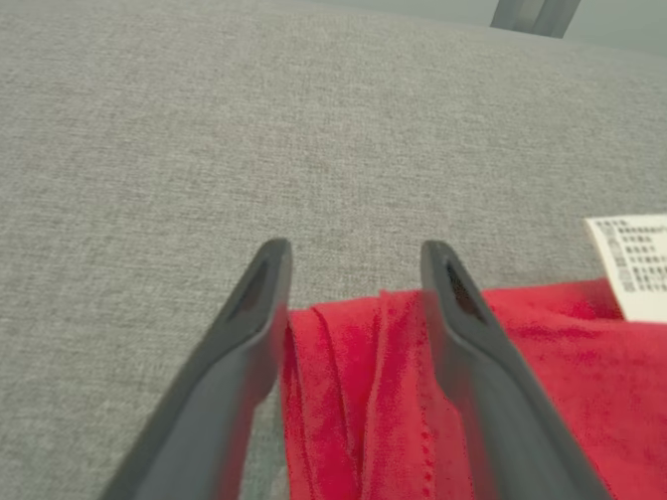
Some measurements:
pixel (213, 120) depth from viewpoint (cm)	18.8
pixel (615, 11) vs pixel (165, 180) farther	pixel (615, 11)
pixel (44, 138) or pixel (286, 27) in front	pixel (44, 138)
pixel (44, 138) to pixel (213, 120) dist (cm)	6.0
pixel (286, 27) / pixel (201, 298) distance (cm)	17.5
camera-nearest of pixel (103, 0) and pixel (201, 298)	pixel (201, 298)
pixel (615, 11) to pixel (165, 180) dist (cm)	62.3
